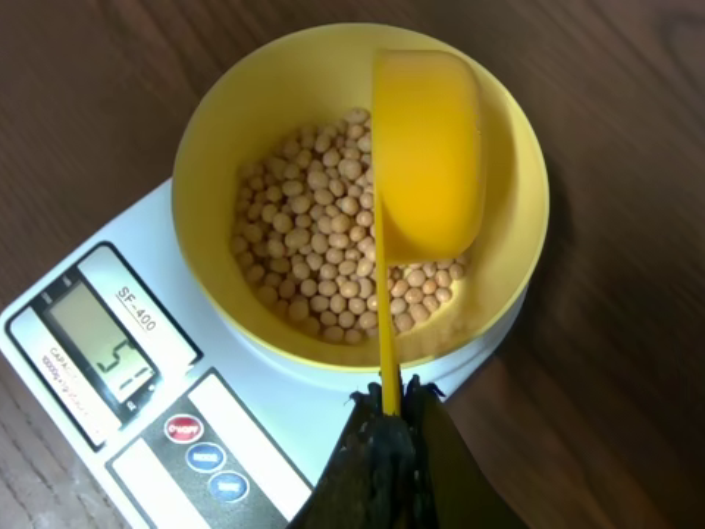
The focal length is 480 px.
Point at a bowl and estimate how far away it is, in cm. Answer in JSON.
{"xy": [294, 85], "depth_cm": 17.7}
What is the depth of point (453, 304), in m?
0.180
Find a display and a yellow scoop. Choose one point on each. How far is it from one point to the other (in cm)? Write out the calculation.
Display: pixel (82, 318), depth ≈ 19.4 cm
Yellow scoop: pixel (425, 105), depth ≈ 11.8 cm
Gap across the image ≈ 14.7 cm
Depth gap = 19.4 - 11.8 = 7.6 cm
Total distance = √(gap across the image² + depth gap²) = √(14.7² + 7.6²) = 16.5 cm
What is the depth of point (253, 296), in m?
0.169
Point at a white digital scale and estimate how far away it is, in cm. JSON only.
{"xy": [200, 420], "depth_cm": 18.5}
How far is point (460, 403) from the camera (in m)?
0.213
